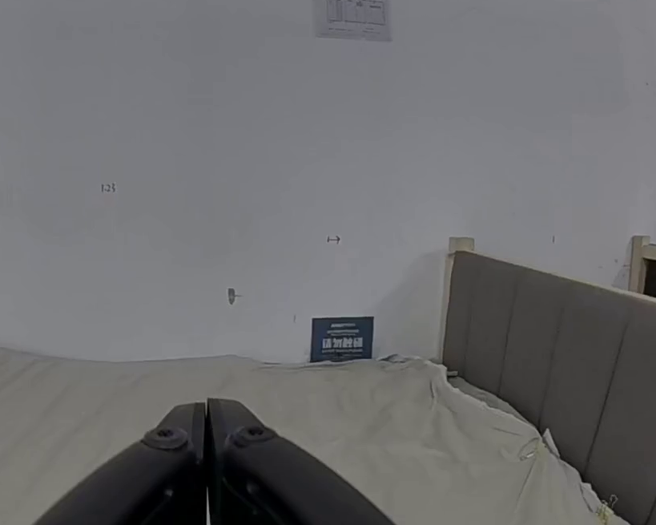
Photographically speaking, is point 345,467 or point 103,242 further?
point 103,242

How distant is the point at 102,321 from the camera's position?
1142 millimetres

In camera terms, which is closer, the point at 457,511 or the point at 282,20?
the point at 457,511

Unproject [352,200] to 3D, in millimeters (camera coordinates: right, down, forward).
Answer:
(70, -166, 1244)

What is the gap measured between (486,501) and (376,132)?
0.944 m

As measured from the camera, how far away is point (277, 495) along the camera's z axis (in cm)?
7.2

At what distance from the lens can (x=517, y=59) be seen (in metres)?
1.299

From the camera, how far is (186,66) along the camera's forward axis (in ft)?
3.586

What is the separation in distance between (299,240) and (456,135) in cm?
55.3

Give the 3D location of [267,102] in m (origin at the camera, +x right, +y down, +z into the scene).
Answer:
(-0.150, -0.426, 1.155)

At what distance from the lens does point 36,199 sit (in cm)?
105.4

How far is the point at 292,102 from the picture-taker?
117.0 cm

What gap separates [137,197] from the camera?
111.7 centimetres

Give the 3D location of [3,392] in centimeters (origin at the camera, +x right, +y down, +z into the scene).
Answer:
(-67.4, 30.6, 78.4)

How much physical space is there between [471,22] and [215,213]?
968 mm

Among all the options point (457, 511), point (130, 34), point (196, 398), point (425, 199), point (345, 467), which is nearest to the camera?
point (457, 511)

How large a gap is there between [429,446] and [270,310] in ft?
1.991

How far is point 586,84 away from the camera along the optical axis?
4.495 feet

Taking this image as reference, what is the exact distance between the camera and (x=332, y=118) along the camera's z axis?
1.199 m

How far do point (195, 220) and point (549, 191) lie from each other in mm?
1098

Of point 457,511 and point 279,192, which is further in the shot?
point 279,192

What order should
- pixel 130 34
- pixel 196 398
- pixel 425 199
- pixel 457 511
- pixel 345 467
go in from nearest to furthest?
pixel 457 511, pixel 345 467, pixel 196 398, pixel 130 34, pixel 425 199

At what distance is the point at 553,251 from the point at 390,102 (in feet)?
2.371
